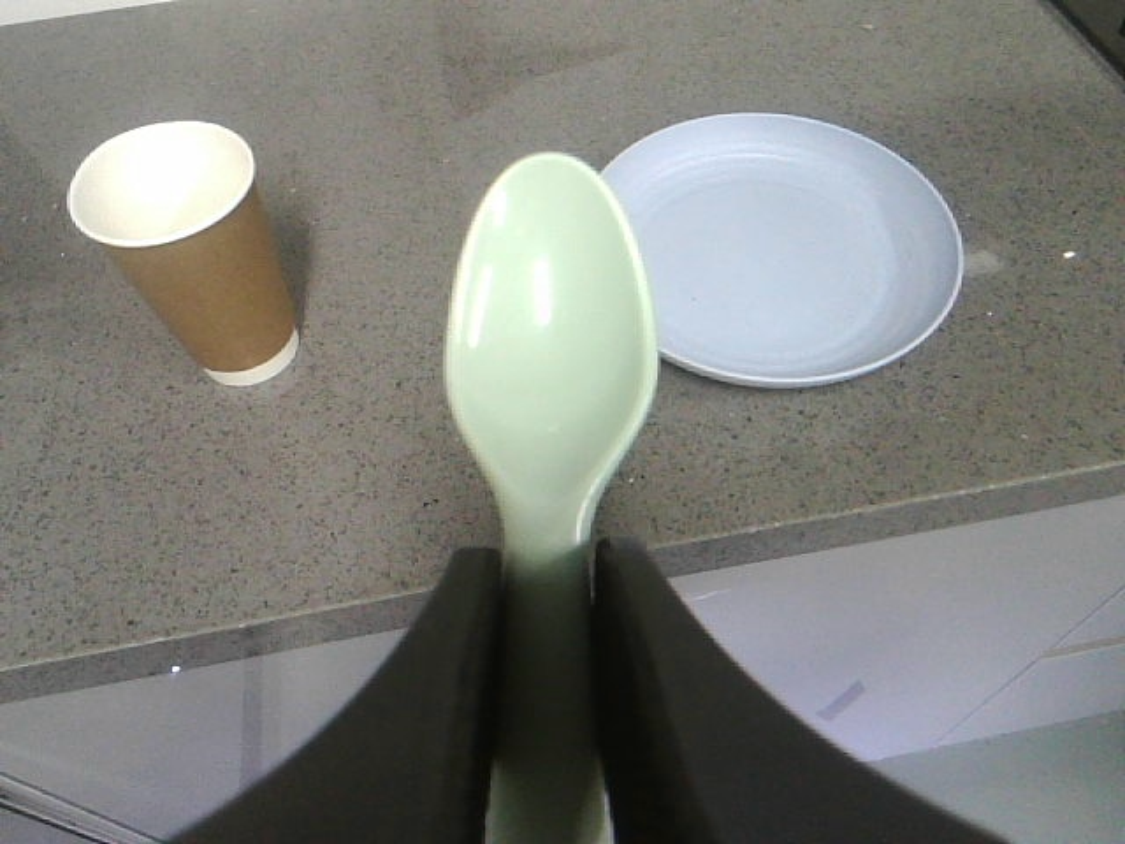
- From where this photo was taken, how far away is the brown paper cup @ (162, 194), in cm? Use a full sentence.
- The brown paper cup @ (162, 194) is at a depth of 45.2 centimetres.
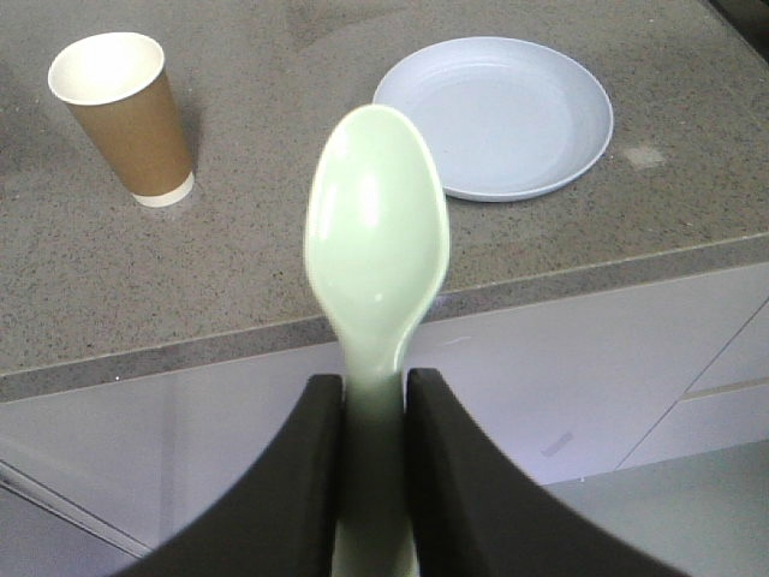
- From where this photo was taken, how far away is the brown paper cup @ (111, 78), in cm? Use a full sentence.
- The brown paper cup @ (111, 78) is at a depth of 49.4 centimetres.
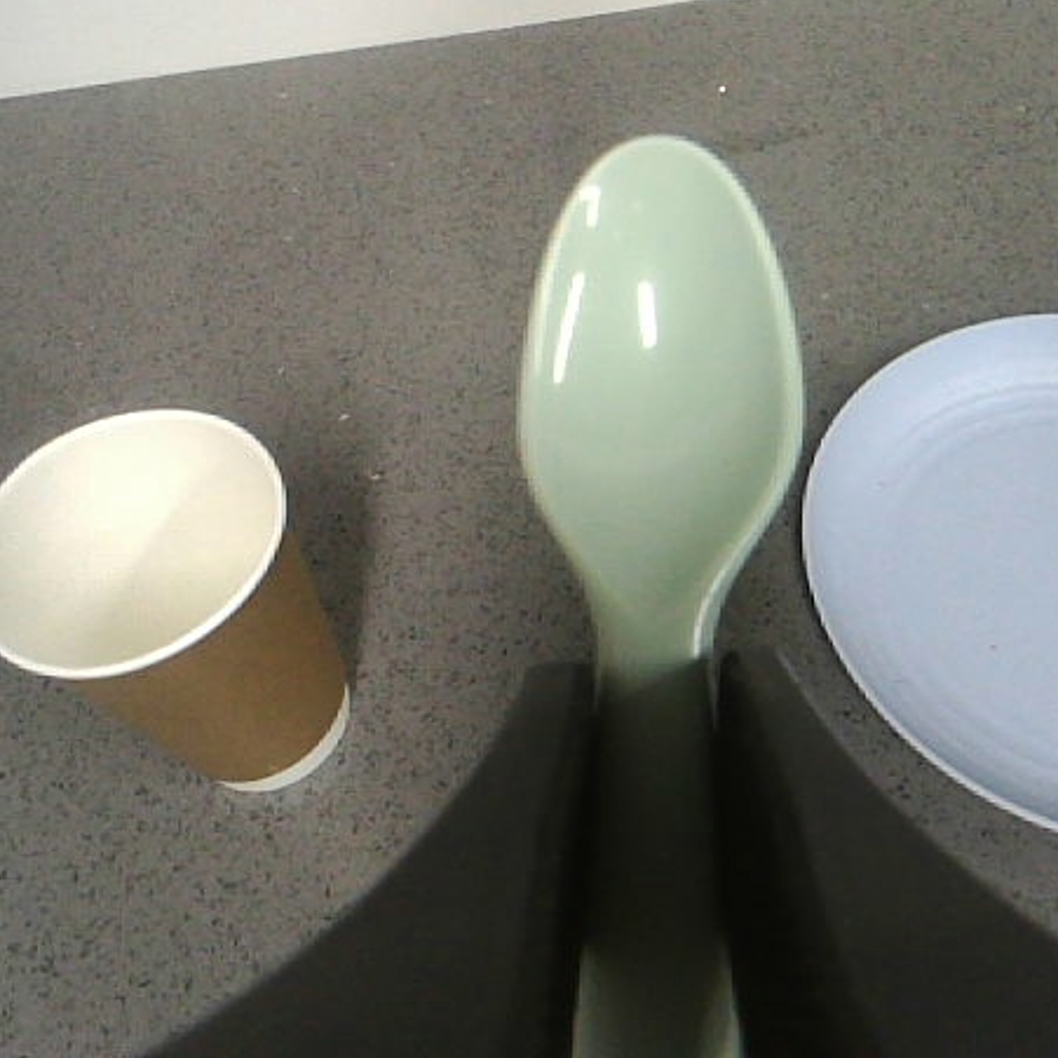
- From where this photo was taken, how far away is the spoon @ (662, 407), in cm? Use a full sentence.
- The spoon @ (662, 407) is at a depth of 13.1 centimetres.
